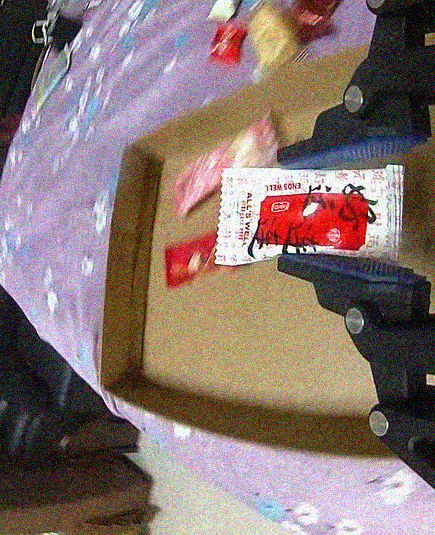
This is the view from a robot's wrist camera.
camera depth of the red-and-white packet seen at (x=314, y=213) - 4.7 in
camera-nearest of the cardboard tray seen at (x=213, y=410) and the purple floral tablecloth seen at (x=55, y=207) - The cardboard tray
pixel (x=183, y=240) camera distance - 10.3 in
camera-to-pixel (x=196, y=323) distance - 9.5 in
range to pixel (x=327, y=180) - 4.7 in
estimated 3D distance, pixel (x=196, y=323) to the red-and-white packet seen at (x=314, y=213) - 5.6 in
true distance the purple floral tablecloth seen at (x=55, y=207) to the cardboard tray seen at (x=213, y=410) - 13.3 in
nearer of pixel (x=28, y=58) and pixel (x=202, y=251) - Pixel (x=202, y=251)
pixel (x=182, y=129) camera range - 9.9 in
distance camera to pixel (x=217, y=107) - 8.8 in
